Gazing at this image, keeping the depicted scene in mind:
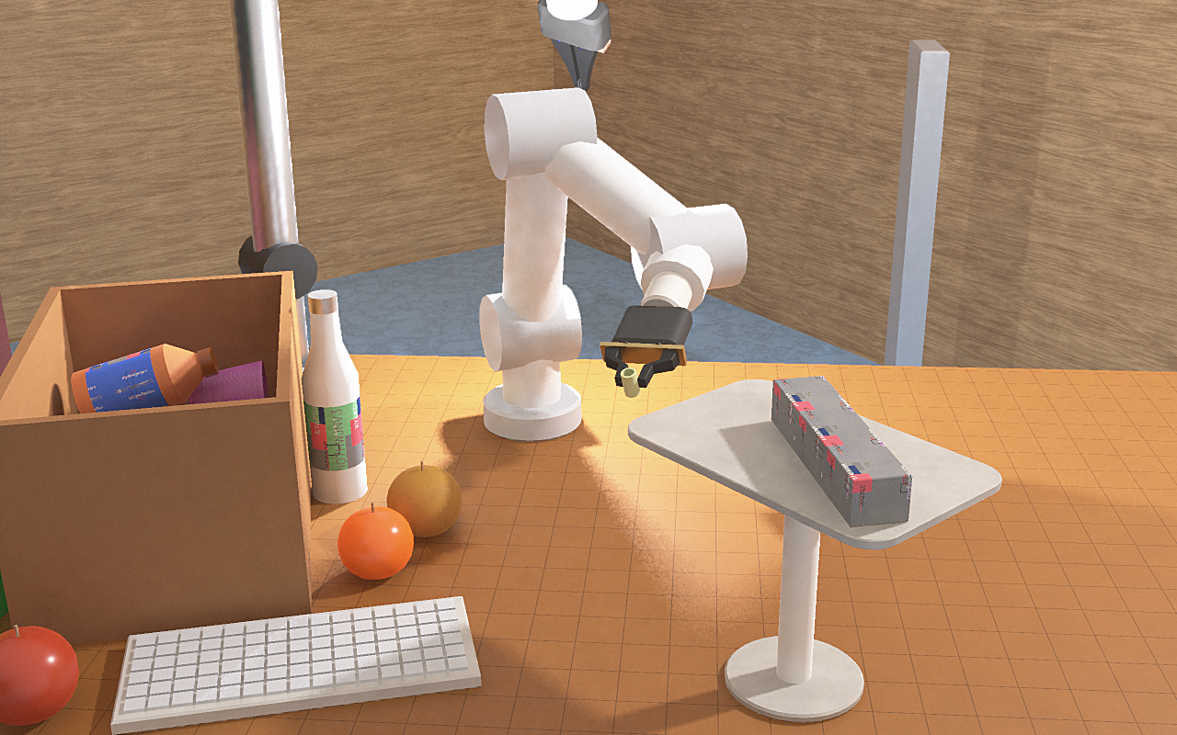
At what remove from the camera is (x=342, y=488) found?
144.1cm

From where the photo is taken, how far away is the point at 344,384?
1401 millimetres

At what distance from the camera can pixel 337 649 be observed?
1.16 m

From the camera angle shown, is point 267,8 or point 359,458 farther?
point 267,8

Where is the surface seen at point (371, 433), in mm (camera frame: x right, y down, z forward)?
(-264, 80, 1616)

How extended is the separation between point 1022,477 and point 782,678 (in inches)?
19.95

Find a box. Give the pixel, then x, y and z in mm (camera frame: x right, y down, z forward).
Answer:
(841, 452), at (184, 62, 962)

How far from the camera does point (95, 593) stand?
118.5cm

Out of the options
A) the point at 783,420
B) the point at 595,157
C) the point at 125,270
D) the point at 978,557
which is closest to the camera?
the point at 783,420

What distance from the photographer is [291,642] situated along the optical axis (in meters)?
1.17

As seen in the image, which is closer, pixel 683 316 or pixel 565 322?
pixel 683 316

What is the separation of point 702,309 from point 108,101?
2.09 meters

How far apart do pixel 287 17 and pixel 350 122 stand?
1.444 ft

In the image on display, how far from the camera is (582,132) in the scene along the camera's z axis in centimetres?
142.4

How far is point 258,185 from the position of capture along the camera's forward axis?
1.64m

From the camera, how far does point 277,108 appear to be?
5.299 ft

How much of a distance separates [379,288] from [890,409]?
134.66 inches

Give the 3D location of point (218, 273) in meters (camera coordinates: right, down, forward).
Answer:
(-1.316, -0.335, 4.717)
